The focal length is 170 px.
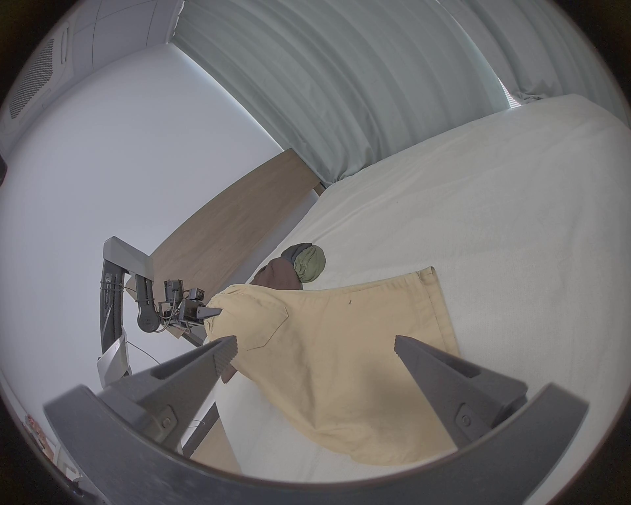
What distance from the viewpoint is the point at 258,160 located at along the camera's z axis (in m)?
1.163

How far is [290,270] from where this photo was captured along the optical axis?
0.553 m

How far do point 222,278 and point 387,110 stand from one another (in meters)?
1.377

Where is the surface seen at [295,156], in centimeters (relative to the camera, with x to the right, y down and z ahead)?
(-16.1, -81.5, 130.6)

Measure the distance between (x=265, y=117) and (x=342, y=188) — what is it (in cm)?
88.7

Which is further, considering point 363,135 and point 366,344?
point 363,135

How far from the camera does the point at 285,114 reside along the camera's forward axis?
1080 mm

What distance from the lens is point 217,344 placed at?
0.244 feet

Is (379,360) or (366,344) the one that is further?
(366,344)

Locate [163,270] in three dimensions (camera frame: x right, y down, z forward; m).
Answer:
(-0.770, 0.089, 0.688)

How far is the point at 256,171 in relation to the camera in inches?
43.03

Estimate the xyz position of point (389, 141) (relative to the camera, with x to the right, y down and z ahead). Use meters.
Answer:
(0.488, -0.726, 0.927)

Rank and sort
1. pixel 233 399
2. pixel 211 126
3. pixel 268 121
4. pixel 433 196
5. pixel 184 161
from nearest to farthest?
1. pixel 233 399
2. pixel 433 196
3. pixel 184 161
4. pixel 211 126
5. pixel 268 121

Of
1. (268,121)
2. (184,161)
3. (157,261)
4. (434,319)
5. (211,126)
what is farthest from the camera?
(268,121)

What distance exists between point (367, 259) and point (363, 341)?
0.198m

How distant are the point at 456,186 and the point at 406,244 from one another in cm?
21.9

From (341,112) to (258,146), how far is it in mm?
682

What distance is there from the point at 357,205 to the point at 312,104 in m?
0.903

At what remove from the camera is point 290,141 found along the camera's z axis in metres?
1.237

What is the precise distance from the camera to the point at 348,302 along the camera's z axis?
0.308 meters

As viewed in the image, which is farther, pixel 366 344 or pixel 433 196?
pixel 433 196

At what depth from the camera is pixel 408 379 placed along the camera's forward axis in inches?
6.26

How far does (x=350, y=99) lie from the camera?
837 millimetres
